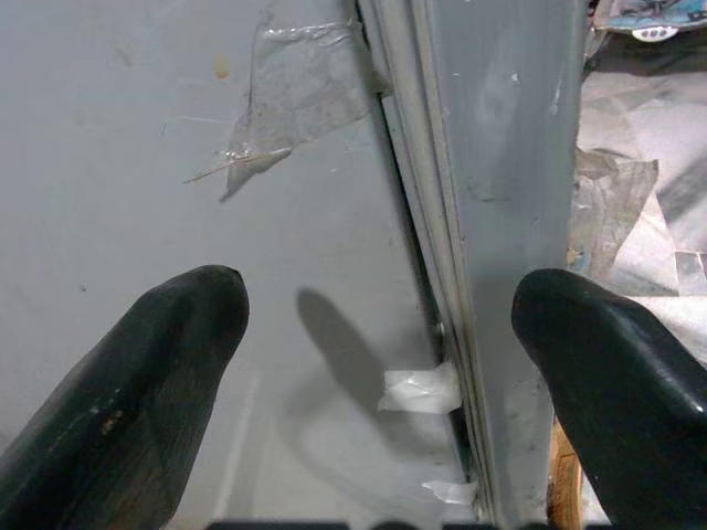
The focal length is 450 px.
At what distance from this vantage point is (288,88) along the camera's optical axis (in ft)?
0.336

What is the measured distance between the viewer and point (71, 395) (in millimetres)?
60

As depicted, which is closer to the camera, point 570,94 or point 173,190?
point 570,94

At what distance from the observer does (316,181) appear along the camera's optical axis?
11.7 cm

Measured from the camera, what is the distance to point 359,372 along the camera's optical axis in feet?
0.577

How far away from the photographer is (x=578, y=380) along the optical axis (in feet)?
0.261

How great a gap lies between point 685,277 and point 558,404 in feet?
3.415

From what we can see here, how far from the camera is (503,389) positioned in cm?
14.9

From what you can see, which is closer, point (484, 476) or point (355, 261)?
point (355, 261)

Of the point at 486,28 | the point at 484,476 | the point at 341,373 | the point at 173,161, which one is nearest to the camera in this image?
the point at 486,28

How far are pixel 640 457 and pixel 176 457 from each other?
0.231 feet

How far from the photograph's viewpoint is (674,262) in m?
0.943

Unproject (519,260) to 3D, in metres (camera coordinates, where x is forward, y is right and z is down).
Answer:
(0.112, 0.041, -0.001)

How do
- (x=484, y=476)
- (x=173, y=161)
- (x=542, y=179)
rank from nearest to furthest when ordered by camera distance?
(x=542, y=179), (x=173, y=161), (x=484, y=476)

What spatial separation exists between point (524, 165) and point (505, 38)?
2.7cm

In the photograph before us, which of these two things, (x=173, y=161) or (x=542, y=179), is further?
(x=173, y=161)

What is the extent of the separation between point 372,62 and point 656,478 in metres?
0.088

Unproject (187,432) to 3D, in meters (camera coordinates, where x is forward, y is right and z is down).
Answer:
(0.076, -0.028, 0.028)

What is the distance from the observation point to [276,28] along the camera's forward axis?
96 mm

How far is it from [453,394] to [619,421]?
10.7cm

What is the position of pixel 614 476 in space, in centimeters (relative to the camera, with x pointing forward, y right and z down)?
(7.0, 4.1, 3.3)

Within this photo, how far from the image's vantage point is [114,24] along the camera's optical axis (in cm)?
9.9

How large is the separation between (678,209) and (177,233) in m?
1.219
